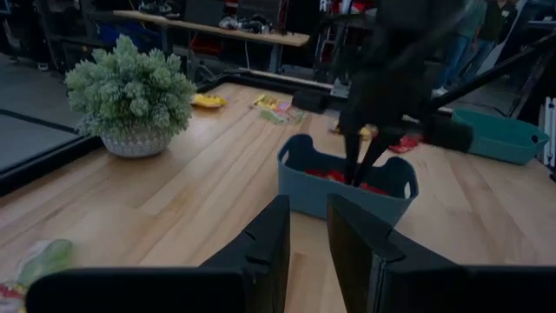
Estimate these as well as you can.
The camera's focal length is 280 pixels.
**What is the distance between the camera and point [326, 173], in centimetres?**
Around 38.3 cm.

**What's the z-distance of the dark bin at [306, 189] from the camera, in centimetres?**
Around 30.9 cm.

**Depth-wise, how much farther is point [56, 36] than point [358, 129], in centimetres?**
Around 271.6 cm.

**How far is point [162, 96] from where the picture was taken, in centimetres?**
Around 33.5 cm.

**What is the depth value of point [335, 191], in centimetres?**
Around 29.8 cm.

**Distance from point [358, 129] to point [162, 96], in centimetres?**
Around 22.9 cm.

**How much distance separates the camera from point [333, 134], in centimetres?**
Around 54.1 cm.

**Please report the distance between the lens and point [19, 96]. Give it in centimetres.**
Around 253.5 cm.

